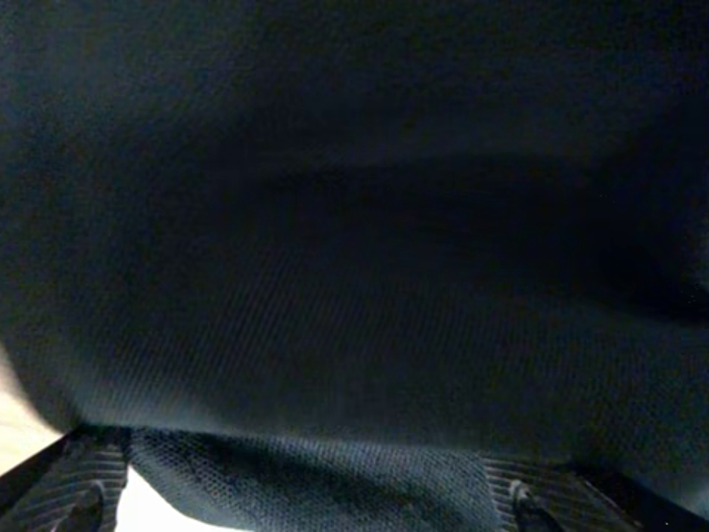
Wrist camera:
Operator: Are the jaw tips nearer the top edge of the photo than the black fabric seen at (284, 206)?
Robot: no
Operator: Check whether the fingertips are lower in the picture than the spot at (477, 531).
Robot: no
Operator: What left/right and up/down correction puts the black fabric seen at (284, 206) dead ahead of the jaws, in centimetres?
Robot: left by 0.3cm, up by 4.7cm
